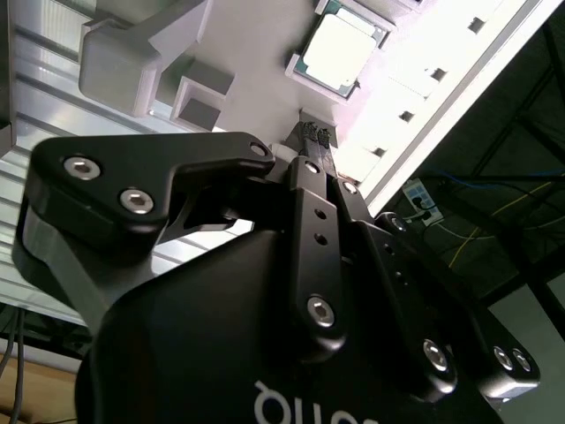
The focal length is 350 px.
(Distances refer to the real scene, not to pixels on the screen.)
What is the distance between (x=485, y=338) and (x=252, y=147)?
3.60 inches

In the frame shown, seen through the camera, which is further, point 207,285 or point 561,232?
point 561,232

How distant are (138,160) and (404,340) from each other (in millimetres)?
76

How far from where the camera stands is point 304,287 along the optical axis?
2.99 inches

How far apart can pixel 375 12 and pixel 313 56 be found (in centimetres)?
5.1

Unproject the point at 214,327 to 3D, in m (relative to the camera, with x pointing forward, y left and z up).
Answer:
(0.067, 0.012, -0.022)

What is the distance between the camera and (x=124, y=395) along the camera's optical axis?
0.050 m

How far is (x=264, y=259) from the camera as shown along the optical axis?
0.293 feet

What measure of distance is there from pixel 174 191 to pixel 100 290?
3.6 cm

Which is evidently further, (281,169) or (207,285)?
(281,169)

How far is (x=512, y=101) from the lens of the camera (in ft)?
3.543

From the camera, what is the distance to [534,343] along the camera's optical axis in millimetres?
1434

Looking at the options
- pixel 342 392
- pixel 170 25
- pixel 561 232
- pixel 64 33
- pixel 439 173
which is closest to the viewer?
pixel 342 392

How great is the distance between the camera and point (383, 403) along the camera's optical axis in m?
0.072

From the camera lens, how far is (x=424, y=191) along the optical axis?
1.331m

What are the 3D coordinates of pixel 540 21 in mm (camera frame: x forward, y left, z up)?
(248, -187, 136)

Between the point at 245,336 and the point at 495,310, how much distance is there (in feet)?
6.360

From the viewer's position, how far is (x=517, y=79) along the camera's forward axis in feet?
3.414

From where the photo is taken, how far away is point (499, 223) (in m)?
1.359

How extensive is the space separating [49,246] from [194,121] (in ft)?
0.687

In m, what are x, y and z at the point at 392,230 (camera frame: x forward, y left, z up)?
(0.125, -0.040, -0.007)

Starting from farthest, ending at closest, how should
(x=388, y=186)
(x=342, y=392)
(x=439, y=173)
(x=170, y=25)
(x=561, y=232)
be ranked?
(x=561, y=232)
(x=439, y=173)
(x=388, y=186)
(x=170, y=25)
(x=342, y=392)
